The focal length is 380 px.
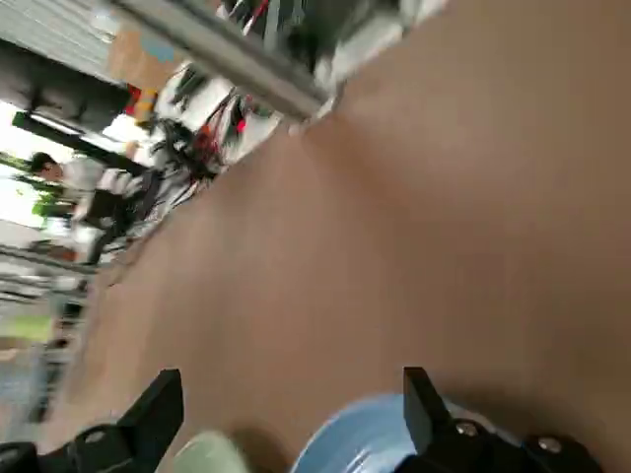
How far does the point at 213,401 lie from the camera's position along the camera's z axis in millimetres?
383

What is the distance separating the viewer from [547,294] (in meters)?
0.178

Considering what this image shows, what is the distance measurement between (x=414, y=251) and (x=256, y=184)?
0.275 metres

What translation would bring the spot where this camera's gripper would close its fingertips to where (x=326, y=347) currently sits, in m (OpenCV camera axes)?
(0.016, 0.026, 0.127)

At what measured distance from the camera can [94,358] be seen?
84.8cm

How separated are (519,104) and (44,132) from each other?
1.036m

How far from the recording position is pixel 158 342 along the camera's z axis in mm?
560

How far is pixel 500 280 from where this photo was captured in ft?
0.650

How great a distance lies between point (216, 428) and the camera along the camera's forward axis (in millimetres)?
362

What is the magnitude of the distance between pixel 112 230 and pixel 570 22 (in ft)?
3.519

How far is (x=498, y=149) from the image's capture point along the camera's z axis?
224mm

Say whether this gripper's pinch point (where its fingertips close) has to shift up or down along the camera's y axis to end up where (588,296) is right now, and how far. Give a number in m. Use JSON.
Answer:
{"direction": "up", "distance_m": 0.029}

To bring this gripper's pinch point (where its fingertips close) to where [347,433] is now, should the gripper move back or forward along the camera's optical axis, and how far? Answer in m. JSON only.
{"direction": "forward", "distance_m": 0.057}

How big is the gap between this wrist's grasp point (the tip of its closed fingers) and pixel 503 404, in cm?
10.1

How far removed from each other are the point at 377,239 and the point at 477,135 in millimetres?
96

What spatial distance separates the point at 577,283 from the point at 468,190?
8.2 cm

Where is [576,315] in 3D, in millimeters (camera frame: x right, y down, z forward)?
(114, 34, 167)

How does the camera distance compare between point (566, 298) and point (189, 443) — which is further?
point (189, 443)

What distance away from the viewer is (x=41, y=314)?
3.296 feet

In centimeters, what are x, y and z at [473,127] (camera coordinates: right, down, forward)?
(10.0, -7.1, 24.3)

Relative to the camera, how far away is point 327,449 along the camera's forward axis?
0.216 meters

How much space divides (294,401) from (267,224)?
0.637 ft

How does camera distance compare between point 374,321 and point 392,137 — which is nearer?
point 374,321

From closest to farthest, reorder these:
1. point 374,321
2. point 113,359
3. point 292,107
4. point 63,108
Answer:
point 374,321 < point 292,107 < point 113,359 < point 63,108

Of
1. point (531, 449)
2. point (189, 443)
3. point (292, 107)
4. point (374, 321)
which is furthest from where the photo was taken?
point (292, 107)

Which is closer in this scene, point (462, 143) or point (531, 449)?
point (531, 449)

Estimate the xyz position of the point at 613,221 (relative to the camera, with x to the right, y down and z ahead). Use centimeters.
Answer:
(13.1, -0.7, 16.7)
